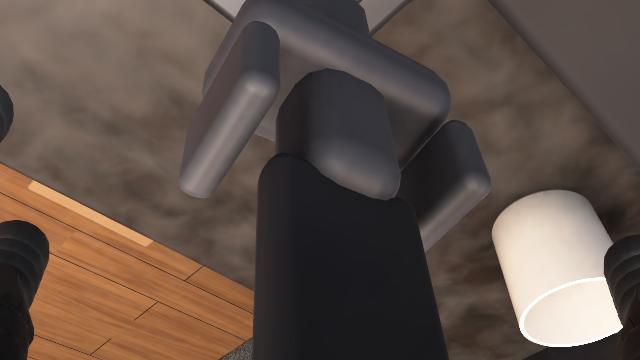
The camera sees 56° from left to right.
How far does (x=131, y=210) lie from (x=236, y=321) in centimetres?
148.5

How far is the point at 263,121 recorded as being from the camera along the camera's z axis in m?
0.213

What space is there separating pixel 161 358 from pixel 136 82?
1.799m

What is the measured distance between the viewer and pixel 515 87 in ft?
1.326

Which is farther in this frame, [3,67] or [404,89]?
[3,67]

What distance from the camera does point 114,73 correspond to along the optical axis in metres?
0.380

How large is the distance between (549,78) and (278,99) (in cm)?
25.8

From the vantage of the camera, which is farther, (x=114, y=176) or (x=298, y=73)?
(x=114, y=176)

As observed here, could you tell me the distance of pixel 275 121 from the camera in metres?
0.213

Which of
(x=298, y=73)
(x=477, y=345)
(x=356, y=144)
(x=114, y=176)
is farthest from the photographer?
(x=477, y=345)

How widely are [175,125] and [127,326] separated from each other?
162.1cm

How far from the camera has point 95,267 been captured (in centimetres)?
167.1

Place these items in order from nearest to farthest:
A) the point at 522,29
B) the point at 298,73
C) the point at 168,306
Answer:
the point at 298,73 < the point at 522,29 < the point at 168,306

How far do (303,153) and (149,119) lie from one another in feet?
0.844

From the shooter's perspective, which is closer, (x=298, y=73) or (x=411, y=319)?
(x=411, y=319)

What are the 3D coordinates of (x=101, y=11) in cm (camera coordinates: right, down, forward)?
(-12.7, -9.8, 35.1)

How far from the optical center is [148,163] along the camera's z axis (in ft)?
1.421

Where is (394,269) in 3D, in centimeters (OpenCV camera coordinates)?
(2.0, 2.4, 16.1)

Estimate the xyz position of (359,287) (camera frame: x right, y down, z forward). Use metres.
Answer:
(0.010, 0.026, 0.149)

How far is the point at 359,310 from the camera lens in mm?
143

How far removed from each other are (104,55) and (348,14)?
19.8 cm

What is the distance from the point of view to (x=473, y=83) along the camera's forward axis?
400 mm

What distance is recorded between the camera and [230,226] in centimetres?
48.3
